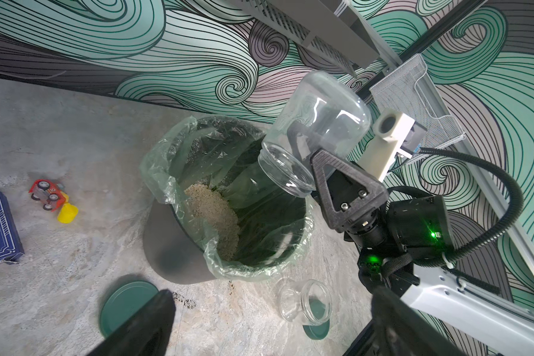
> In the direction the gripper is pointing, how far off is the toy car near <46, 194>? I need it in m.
0.203 m
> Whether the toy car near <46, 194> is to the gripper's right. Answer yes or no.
no
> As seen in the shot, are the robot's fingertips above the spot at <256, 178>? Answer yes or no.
no
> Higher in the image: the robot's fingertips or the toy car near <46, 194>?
the toy car near <46, 194>
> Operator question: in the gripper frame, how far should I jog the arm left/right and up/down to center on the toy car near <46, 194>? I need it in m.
0.348 m to the left, then 0.066 m down
